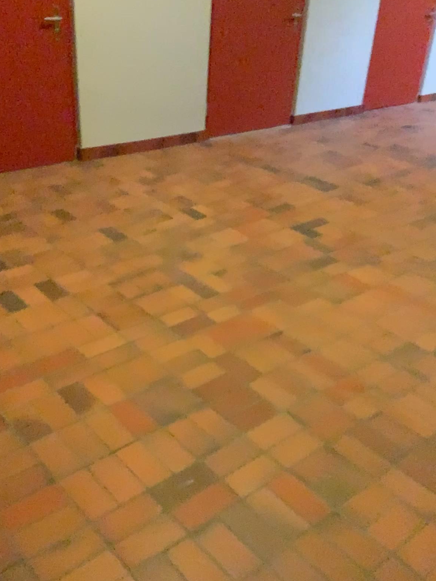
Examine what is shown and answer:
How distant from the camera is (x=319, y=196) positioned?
4388mm

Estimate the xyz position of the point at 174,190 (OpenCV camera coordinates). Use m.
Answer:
(-0.31, -0.71, 4.27)

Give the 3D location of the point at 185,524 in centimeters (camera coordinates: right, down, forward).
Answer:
(-9, 68, 172)

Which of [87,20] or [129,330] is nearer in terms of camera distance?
[129,330]

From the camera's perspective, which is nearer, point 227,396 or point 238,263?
point 227,396

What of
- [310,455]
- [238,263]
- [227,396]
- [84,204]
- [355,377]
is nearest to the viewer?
[310,455]

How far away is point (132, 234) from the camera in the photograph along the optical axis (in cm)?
353

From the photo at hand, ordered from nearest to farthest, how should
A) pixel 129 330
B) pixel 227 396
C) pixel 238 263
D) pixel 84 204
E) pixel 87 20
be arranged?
pixel 227 396 < pixel 129 330 < pixel 238 263 < pixel 84 204 < pixel 87 20

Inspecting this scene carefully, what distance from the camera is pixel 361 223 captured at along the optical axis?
394cm

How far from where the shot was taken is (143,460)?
1941mm

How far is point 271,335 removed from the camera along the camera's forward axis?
2.67 meters

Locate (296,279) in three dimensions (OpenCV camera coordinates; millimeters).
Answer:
(417, -57, 3169)

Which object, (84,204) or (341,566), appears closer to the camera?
(341,566)

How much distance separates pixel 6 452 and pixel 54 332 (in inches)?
29.0

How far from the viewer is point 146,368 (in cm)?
239

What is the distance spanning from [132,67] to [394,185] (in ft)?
7.30

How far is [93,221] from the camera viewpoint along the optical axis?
3.68 m

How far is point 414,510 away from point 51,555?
108cm

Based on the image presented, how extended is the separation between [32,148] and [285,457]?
332 cm

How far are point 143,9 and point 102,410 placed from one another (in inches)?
138

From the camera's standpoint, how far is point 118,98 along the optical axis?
4.71 m

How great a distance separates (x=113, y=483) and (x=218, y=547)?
1.29 ft

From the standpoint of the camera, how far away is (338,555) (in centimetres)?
167
